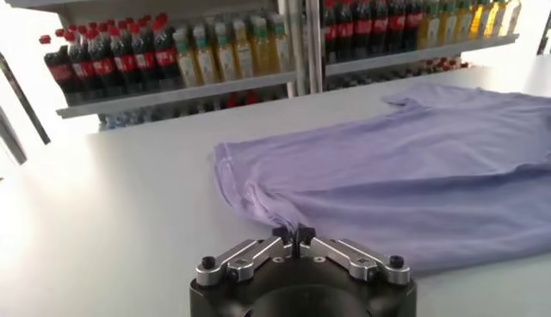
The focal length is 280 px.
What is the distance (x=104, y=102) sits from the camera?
103.0 centimetres

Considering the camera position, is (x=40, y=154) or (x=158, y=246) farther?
(x=40, y=154)

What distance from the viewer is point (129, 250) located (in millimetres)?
303

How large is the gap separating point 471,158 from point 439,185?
0.264 ft

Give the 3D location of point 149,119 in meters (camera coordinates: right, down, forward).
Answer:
(-0.546, -0.189, 1.224)

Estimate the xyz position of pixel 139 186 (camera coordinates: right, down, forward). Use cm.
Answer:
(-19.4, 3.3, 40.2)

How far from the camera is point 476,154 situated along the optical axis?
0.38 m

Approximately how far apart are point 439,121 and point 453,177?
0.17m

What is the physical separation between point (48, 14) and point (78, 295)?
4.672ft

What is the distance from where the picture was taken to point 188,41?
1036 millimetres

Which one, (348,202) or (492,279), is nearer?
(492,279)

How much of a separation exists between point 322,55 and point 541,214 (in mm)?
835

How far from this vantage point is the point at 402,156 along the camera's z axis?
15.42 inches

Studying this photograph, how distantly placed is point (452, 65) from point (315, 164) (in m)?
1.30

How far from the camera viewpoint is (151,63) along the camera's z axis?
101.7cm

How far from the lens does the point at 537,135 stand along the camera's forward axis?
40.1 centimetres

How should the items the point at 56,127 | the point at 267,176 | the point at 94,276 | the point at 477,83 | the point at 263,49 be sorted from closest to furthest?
the point at 94,276 < the point at 267,176 < the point at 477,83 < the point at 263,49 < the point at 56,127

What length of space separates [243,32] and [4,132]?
160.8 centimetres

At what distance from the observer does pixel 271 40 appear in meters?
1.06

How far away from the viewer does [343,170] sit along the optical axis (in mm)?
378

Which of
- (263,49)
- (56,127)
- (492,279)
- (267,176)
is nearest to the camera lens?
(492,279)

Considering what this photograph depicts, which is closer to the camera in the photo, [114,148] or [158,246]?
[158,246]

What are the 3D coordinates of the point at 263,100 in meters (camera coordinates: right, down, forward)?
(-0.058, -0.290, 1.321)
